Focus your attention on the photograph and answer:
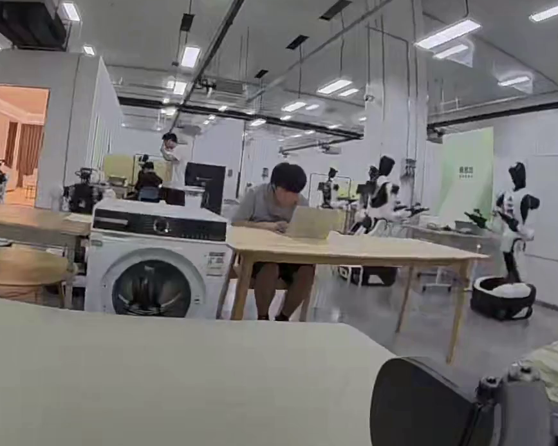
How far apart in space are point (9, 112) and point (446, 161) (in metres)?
7.46

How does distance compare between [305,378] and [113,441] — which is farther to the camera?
[305,378]

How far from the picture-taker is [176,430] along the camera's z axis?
1.836 ft

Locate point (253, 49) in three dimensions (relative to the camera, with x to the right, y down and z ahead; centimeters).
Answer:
(-45.5, -436.8, 863.5)

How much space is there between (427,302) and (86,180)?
3669 mm

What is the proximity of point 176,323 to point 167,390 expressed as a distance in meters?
0.39

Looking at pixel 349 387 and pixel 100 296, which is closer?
pixel 349 387

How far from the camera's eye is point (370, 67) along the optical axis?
274.19 inches

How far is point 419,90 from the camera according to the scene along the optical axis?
683.5 cm

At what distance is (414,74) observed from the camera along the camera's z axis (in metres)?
6.77

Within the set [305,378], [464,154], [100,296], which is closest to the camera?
[305,378]

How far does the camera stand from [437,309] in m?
3.65

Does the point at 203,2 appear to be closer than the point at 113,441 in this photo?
No

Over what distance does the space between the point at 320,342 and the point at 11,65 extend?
6710 millimetres

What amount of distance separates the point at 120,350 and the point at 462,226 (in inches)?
190.74

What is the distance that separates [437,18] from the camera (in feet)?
23.44

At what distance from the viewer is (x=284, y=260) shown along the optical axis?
66.10 inches

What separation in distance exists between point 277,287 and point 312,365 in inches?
56.95

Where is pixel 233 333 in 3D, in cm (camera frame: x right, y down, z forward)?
(-12.3, 33.0, 106.5)

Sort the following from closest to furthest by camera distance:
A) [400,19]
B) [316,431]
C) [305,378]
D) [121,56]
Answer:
[316,431], [305,378], [400,19], [121,56]

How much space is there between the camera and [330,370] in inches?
35.93

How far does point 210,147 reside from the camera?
820.4 cm

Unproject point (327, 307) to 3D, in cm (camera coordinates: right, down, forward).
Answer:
(47.1, 77.7, 340.6)
